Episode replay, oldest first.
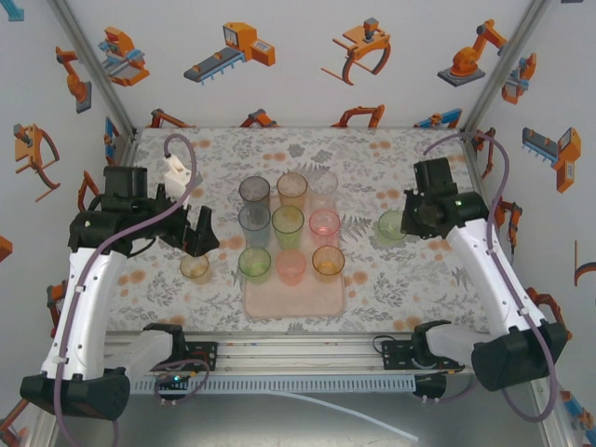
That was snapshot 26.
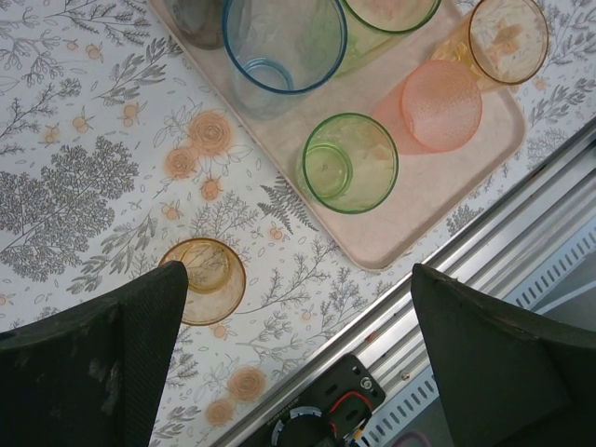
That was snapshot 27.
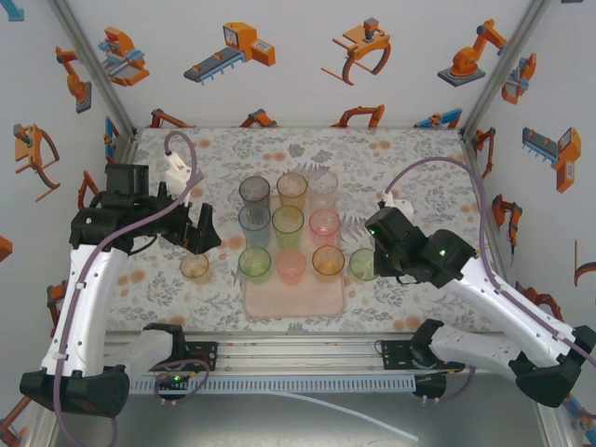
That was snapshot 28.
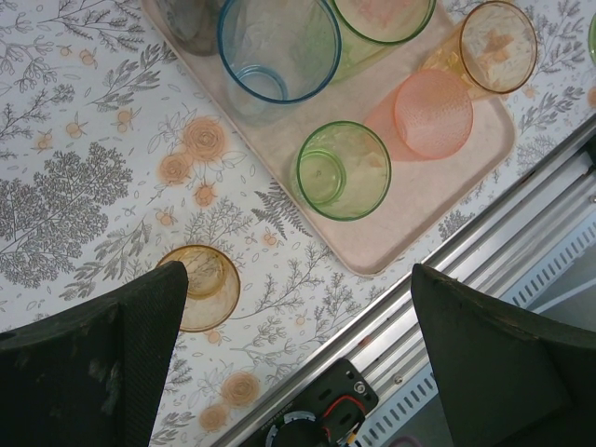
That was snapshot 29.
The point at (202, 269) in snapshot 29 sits 37.4 centimeters from the camera.
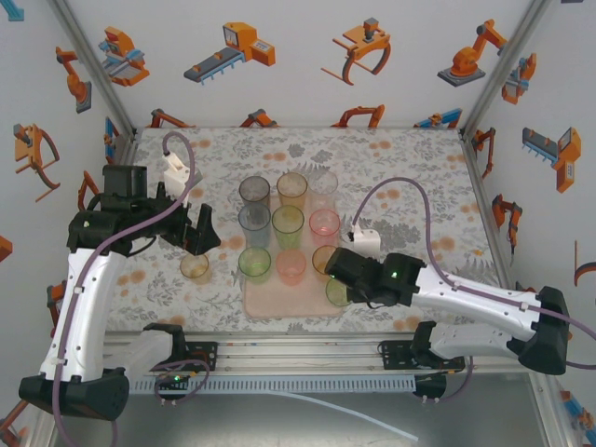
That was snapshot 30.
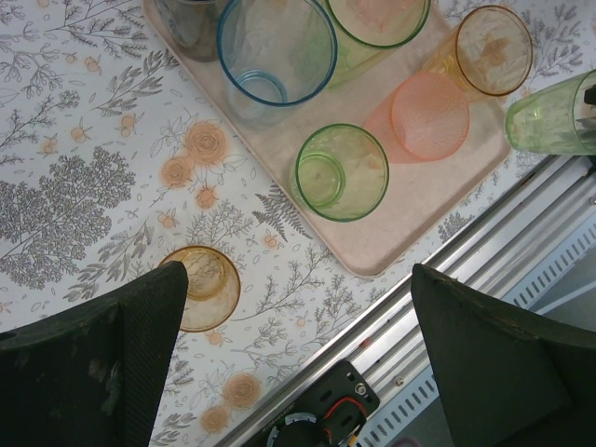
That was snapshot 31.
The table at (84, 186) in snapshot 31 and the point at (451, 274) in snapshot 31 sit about 41.7 centimeters from each other.
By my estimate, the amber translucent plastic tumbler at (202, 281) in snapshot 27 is 37.4 centimeters from the camera.
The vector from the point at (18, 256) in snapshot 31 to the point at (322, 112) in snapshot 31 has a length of 33.6 centimeters.
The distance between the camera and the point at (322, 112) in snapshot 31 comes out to 39.6 centimeters.
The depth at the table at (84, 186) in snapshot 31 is 35.4 centimeters.
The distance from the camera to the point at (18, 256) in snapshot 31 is 34.5 centimeters.
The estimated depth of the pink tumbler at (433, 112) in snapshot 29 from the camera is 30.9 centimeters.
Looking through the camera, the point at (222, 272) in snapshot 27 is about 37.7 centimeters away.
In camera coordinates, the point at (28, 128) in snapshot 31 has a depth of 34.2 centimeters.
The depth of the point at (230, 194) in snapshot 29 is 37.7 centimeters.
